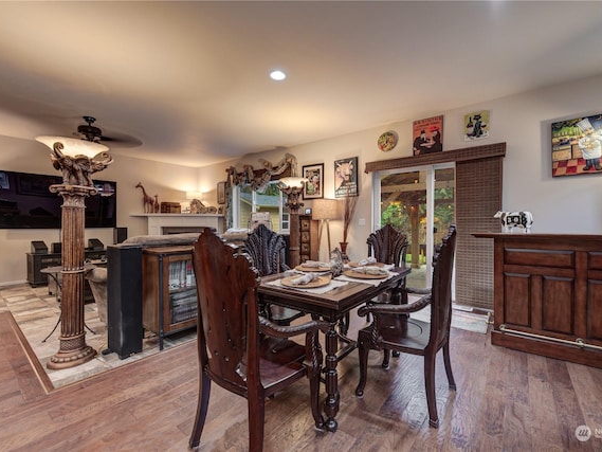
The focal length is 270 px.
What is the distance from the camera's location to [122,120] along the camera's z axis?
4180 millimetres

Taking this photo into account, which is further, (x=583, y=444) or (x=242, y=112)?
(x=242, y=112)

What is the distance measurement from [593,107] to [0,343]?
6.39m

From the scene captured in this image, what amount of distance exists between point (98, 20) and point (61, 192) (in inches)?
53.0

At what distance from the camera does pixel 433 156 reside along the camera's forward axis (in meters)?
3.65

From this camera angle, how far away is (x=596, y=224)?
105 inches

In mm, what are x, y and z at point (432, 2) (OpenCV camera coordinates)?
(918, -1554, 1844)

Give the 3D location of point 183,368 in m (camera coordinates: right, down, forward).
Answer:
(-0.92, 1.13, 2.21)

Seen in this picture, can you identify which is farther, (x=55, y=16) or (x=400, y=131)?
(x=400, y=131)

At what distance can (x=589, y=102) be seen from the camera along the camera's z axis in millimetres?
2717

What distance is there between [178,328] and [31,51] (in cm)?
278

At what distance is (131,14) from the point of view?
2.05m

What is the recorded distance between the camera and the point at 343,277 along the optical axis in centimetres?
194

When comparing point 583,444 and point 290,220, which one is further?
point 290,220

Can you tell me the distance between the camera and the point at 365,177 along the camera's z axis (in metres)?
4.42

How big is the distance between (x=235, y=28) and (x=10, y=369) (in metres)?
3.20

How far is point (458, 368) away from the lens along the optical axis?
2.08 m

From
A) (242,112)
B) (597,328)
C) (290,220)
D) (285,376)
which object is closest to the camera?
(285,376)

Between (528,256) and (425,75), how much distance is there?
2.03 m

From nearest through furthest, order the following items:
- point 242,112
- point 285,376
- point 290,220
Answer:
point 285,376 → point 242,112 → point 290,220

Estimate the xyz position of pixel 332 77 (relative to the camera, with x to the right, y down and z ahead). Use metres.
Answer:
(0.35, -1.57, 2.86)

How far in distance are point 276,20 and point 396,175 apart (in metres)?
2.88

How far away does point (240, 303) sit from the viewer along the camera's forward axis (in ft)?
3.69
